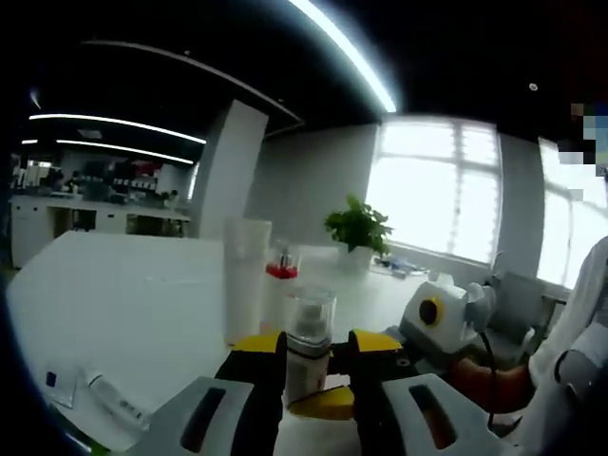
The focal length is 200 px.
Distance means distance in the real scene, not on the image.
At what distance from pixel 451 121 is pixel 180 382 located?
3064mm

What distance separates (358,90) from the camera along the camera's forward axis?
2.042 metres

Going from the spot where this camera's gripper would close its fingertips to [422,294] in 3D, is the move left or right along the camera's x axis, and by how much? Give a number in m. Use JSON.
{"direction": "right", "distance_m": 0.104}

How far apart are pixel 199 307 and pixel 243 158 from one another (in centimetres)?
282.4

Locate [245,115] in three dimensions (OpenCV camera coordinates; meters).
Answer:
(-1.008, -1.850, 2.464)

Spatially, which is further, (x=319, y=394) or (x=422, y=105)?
(x=422, y=105)

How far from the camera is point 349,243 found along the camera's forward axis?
36.50 inches

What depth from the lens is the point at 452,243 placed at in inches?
73.78

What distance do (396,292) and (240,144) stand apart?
2807 millimetres

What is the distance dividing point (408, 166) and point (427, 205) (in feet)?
1.812

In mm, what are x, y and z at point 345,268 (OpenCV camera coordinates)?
(158, 141, 978)

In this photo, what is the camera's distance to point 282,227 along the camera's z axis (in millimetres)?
3227

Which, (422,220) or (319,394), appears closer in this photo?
(319,394)

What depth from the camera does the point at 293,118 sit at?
2.793 metres

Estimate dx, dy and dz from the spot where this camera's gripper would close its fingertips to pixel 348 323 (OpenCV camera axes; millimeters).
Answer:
(75, 123, 265)

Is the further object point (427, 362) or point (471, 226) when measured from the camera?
point (471, 226)

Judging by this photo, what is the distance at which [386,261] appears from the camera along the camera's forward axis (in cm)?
138.6

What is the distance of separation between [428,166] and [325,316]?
257.2 cm

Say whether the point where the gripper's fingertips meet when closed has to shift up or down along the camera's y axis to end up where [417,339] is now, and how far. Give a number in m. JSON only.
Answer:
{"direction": "down", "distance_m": 0.043}

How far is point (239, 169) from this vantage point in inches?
105.57

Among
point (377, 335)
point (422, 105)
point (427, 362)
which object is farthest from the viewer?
point (422, 105)

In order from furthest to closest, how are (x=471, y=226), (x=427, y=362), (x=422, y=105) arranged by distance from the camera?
(x=422, y=105) → (x=471, y=226) → (x=427, y=362)

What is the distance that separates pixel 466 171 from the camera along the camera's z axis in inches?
69.12

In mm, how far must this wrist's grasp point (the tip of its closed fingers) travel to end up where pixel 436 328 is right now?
111

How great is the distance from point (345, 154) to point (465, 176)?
5.415 ft

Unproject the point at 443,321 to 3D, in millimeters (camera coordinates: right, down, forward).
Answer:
(108, 68, 133)

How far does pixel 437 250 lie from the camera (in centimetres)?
198.3
